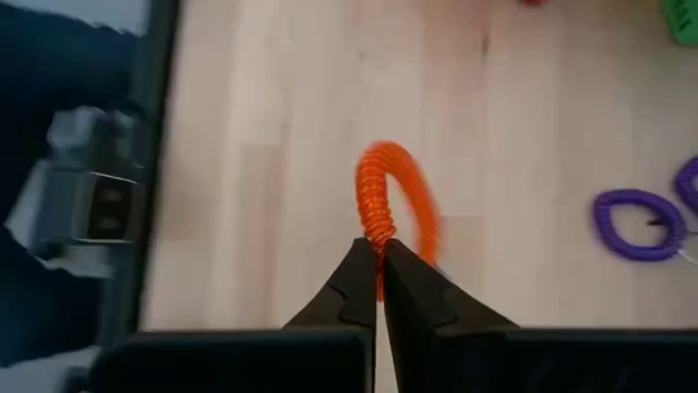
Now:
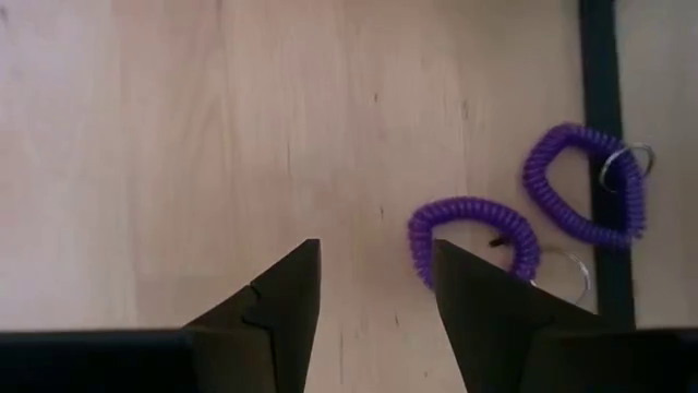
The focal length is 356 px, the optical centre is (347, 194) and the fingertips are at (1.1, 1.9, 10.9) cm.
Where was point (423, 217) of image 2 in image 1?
[607, 198]
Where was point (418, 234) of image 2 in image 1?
[601, 207]
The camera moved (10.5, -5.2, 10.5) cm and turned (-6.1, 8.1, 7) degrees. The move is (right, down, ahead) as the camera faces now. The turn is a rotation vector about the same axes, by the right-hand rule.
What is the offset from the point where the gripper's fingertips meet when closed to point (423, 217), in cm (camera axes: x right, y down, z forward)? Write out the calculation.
In image 1: (607, 198)
Lens distortion: small
With the camera's turn undone = (607, 198) rotated by (6.1, -8.1, -7) degrees = (535, 135)
Disparity in x = 535 - 423 = 112 px
Pixels from centre = 535 - 347 = 188 px
Depth = (focal length * move right - pixels from centre * move ahead) / disparity = (356 * 10.5 - 188 * 10.5) / 112 = (3738 - 1974) / 112 = 1764 / 112 = 15.8 cm
Right of the camera = (x - centre x) * depth / focal length = (423 - 347) * 15.8 / 356 = 3.4 cm
Down from the camera = (y - centre y) * depth / focal length = (217 - 194) * 15.8 / 356 = 1.0 cm
From the fingertips = (right, down, depth) - fingertips = (3.4, 1.0, 15.8) - (1.1, 1.9, 10.9) = (2.3, -0.9, 4.9) cm
If I closed now, would that point be between the fingertips? no
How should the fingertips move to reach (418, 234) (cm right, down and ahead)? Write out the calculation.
In image 1: (601, 207)
Lens distortion: small
With the camera's turn undone = (601, 207) rotated by (6.1, -8.1, -7) degrees = (530, 144)
Disparity in x = 530 - 418 = 112 px
Pixels from centre = 530 - 347 = 183 px
Depth = (focal length * move right - pixels from centre * move ahead) / disparity = (356 * 10.5 - 183 * 10.5) / 112 = (3738 - 1921.5) / 112 = 1816.5 / 112 = 16.2 cm
Right of the camera = (x - centre x) * depth / focal length = (418 - 347) * 16.2 / 356 = 3.2 cm
Down from the camera = (y - centre y) * depth / focal length = (234 - 194) * 16.2 / 356 = 1.8 cm
From the fingertips = (right, down, depth) - fingertips = (3.2, 1.8, 16.2) - (1.1, 1.9, 10.9) = (2.1, -0.1, 5.3) cm
If I closed now, would that point be between the fingertips? no
